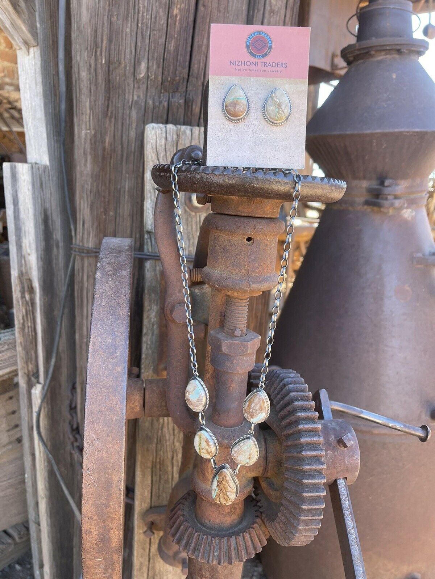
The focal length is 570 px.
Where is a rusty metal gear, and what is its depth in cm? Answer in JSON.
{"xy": [298, 463], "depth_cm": 39.9}
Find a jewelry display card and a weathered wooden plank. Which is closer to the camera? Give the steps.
Jewelry display card: at (257, 96), depth ~ 37.3 cm
Weathered wooden plank: at (32, 106), depth ~ 66.6 cm
Compare the depths: 37.3 < 66.6
Closer: jewelry display card
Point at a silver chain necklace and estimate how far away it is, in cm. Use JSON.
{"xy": [198, 386], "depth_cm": 40.2}
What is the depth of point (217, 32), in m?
0.37
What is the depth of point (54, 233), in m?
0.69
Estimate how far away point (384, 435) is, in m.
0.61
